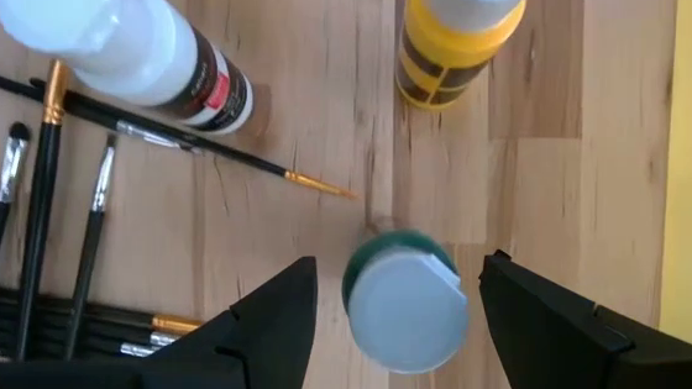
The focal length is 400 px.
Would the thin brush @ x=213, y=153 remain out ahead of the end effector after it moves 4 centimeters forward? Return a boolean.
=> True
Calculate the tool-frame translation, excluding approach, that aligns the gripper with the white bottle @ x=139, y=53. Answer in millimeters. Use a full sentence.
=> Aligning the claw with the white bottle @ x=139, y=53 in the end effector's frame takes 72 millimeters left and 56 millimeters up.
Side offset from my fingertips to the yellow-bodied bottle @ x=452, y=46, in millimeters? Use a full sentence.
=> Measured left/right from the fingertips, the yellow-bodied bottle @ x=452, y=46 sits 14 millimeters right.
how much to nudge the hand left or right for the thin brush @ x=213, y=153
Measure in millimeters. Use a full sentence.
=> Laterally, the thin brush @ x=213, y=153 lies away from the gripper tips by 84 millimeters left.
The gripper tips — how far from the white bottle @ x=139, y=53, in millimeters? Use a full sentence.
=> The separation between the fingertips and the white bottle @ x=139, y=53 measures 92 millimeters.
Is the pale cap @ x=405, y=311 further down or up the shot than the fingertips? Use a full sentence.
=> The pale cap @ x=405, y=311 is further down in the shot.
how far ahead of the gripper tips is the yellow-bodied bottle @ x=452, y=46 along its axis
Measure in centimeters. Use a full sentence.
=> Looking down the gripper's axis, the fingertips are behind the yellow-bodied bottle @ x=452, y=46 by 2.7 centimeters.
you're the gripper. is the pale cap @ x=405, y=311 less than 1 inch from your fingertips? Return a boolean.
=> True
